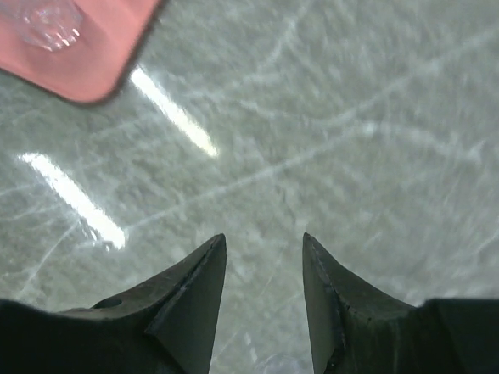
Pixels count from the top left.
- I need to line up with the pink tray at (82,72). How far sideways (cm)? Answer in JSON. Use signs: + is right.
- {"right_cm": -20.2}
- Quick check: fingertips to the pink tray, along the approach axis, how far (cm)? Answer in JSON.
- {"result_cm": 24.9}
